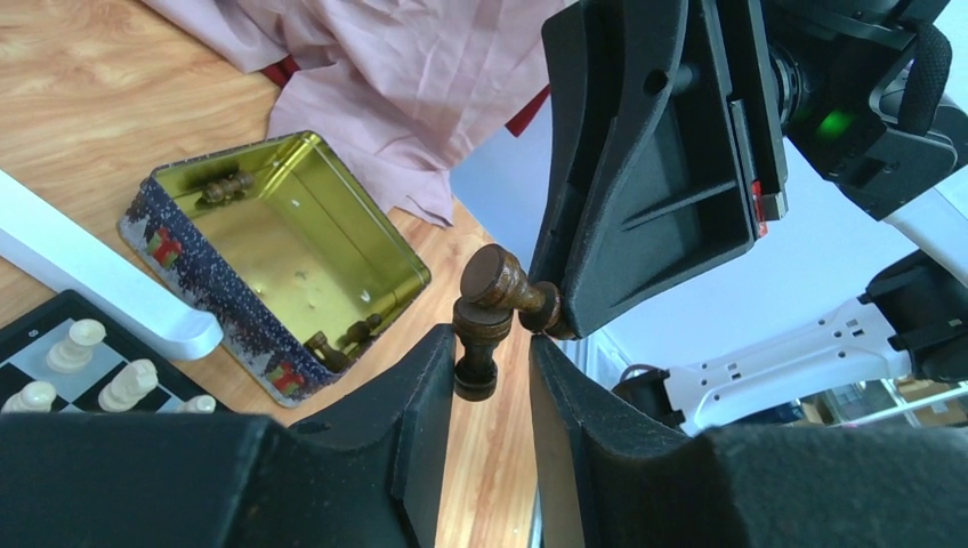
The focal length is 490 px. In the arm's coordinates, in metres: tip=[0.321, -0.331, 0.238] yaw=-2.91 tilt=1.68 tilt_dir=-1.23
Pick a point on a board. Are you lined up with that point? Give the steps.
Board: pixel (38, 330)
Going straight down, the gripper lands at: (490, 340)
Error right in the image ≈ -0.115 m
Error up in the image ≈ 0.061 m
Image right, in the arm's axes = (cos(yaw), sin(yaw)) = (cos(-2.91), sin(-2.91)) = (-0.973, -0.230)
Image up, in the arm's axes = (-sin(yaw), cos(yaw)) = (0.230, -0.973)
Move = error right · image right + error up · image up = -0.115 · (-0.973, -0.230) + 0.061 · (0.230, -0.973) = (0.126, -0.033) m
New position = tip + move = (0.321, -0.331) + (0.126, -0.033) = (0.447, -0.364) m
Length of the move = √(0.126² + (-0.033)²) = 0.130 m
Lined up (within 0.02 m)? 0.130 ≥ 0.02, so no
